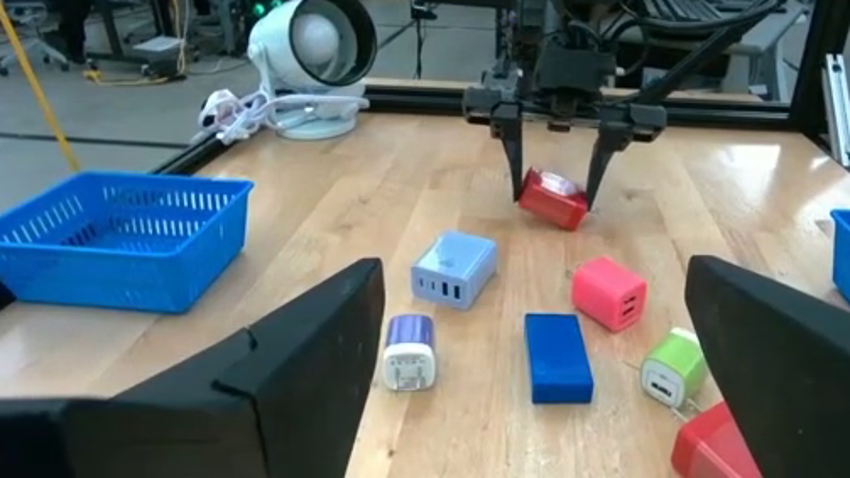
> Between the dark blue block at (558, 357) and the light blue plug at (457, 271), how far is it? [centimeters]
9.7 cm
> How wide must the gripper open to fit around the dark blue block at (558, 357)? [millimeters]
36 mm
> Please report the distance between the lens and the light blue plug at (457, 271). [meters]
0.386 m
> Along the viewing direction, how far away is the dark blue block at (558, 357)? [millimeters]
326 mm
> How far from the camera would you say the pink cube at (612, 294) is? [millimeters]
360 mm
